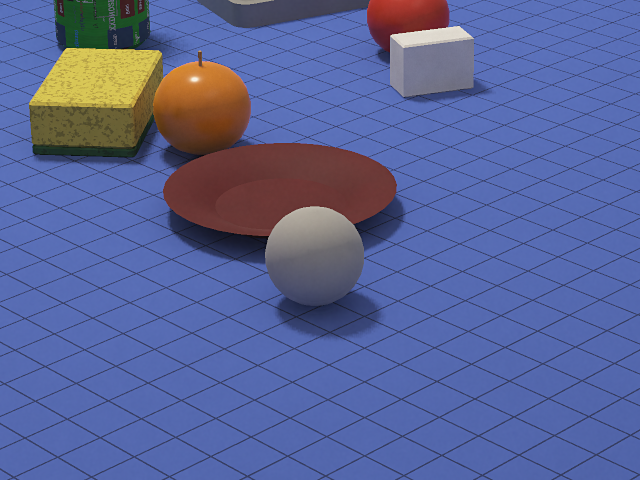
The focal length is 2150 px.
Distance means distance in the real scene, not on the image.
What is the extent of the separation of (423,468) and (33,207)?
1.321ft

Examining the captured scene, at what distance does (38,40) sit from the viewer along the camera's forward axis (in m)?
1.66

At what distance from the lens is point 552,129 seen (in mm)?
1472

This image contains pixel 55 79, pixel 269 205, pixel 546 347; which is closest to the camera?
pixel 546 347

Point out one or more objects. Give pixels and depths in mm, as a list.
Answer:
- sponge [96,103]: 1425 mm
- block [431,61]: 1525 mm

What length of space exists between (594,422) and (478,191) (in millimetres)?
302

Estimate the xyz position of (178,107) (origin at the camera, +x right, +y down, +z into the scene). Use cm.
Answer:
(-9.3, -8.7, 140.6)

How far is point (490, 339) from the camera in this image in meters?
1.19

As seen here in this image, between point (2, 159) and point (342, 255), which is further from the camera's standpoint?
point (2, 159)

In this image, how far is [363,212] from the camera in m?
1.32

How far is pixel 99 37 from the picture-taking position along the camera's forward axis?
1.61m

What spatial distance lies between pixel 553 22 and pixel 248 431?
2.191 feet

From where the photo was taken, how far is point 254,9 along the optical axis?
1669mm

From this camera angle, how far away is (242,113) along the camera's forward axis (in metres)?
1.42

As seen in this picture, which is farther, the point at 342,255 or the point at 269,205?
the point at 269,205

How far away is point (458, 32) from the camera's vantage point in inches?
60.51

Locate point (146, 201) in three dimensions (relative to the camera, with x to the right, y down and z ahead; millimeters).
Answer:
(-111, -25, 1371)

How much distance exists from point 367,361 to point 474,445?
0.347ft
